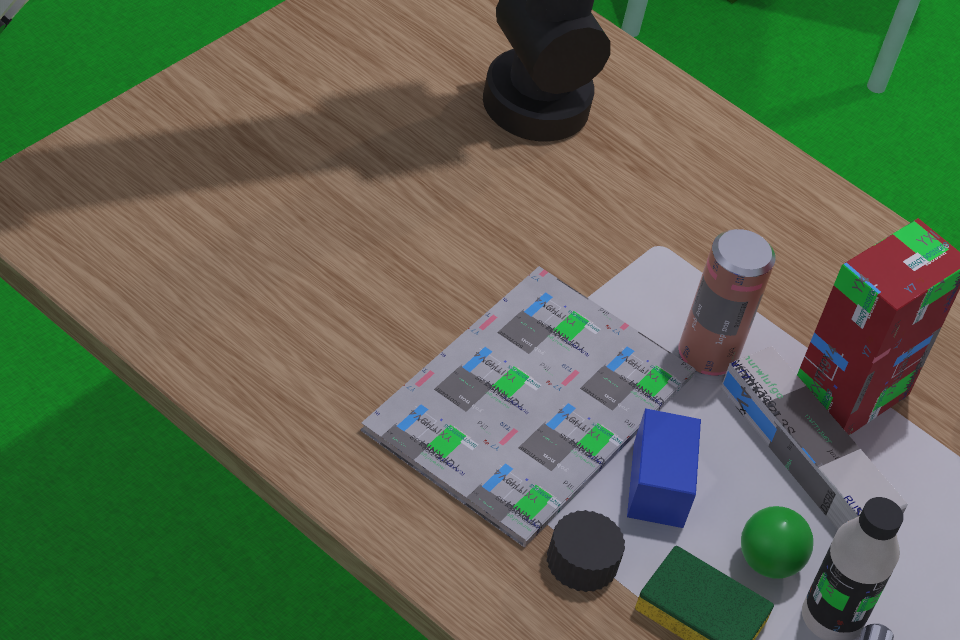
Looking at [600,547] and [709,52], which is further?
[709,52]

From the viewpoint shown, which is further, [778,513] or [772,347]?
[772,347]

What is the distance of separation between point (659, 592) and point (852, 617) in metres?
0.148

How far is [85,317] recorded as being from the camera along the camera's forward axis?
1700mm

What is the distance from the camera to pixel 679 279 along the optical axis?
183.2cm

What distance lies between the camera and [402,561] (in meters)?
1.584

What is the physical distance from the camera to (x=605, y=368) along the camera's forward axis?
68.29 inches

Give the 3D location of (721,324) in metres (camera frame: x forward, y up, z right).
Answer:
(1.707, -0.004, 0.201)

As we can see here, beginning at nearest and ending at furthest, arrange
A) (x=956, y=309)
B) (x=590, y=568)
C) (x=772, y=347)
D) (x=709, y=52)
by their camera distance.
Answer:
(x=590, y=568) → (x=772, y=347) → (x=956, y=309) → (x=709, y=52)

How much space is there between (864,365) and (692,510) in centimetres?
18.2

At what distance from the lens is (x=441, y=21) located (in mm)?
2021

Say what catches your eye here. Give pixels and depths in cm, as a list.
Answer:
- book (528, 404): 169.5 cm
- can (726, 301): 168.7 cm

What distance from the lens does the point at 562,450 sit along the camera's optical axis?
5.472 feet

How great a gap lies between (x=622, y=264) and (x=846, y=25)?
1474 millimetres

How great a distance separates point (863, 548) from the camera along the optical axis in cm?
151.8

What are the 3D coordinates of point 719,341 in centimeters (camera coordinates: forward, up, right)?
(172.2, -1.8, 20.1)

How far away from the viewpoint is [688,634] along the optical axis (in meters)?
1.565

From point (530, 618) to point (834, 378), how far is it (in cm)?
33.8
